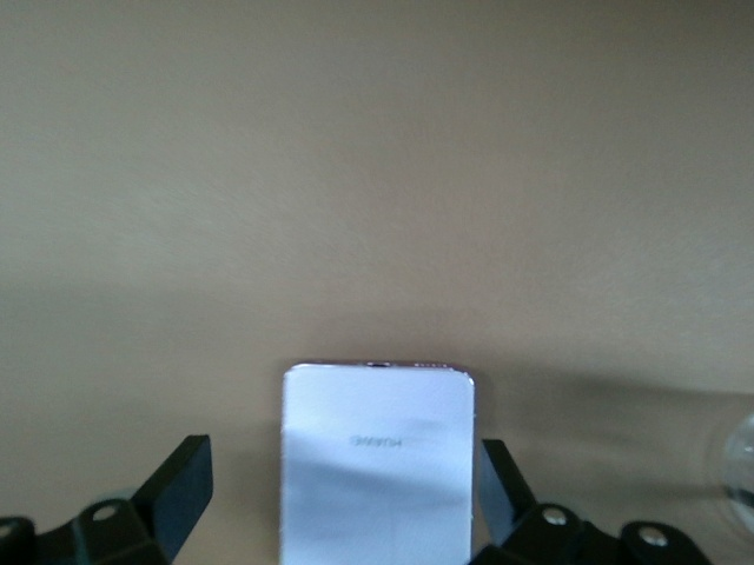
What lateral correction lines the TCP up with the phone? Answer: 0.9 centimeters to the right
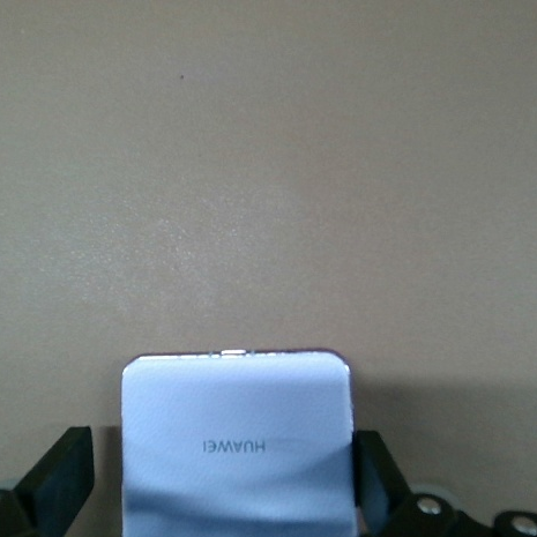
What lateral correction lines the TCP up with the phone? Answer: 0.4 centimeters to the right
